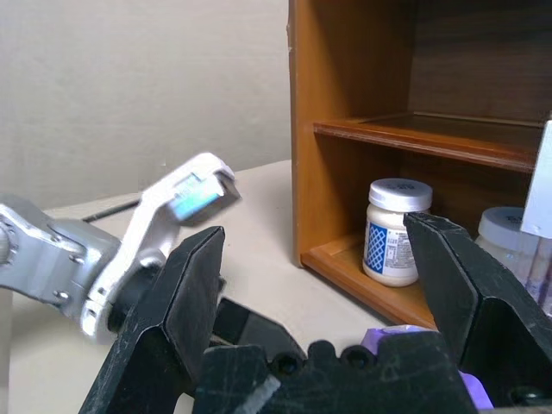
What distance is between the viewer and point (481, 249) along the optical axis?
79mm

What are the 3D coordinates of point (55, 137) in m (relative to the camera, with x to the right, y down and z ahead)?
(-0.507, -0.154, 0.774)

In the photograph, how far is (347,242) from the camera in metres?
0.390

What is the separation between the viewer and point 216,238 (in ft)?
0.342

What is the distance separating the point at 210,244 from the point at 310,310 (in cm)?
23.5

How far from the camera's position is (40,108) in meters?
0.741

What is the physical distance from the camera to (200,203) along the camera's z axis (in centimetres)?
20.0

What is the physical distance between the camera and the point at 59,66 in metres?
0.736

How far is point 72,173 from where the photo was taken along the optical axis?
32.08 inches

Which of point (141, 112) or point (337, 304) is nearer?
point (337, 304)

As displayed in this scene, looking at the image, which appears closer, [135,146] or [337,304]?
[337,304]

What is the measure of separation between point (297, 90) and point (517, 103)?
0.674 ft

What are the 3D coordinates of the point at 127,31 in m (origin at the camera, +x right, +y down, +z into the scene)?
(-0.343, -0.404, 0.781)

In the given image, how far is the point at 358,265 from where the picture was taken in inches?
13.50

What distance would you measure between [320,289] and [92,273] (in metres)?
0.214

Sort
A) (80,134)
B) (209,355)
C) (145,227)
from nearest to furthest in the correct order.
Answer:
(209,355), (145,227), (80,134)

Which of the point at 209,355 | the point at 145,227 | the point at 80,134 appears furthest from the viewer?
the point at 80,134

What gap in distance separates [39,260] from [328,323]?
22.1 cm

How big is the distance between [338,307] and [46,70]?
0.792m

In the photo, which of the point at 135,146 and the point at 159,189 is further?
the point at 135,146

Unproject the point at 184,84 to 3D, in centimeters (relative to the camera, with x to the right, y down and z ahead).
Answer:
(-24.1, -32.3, 90.6)

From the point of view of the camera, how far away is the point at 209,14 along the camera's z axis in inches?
33.99

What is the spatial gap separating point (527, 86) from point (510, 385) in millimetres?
335
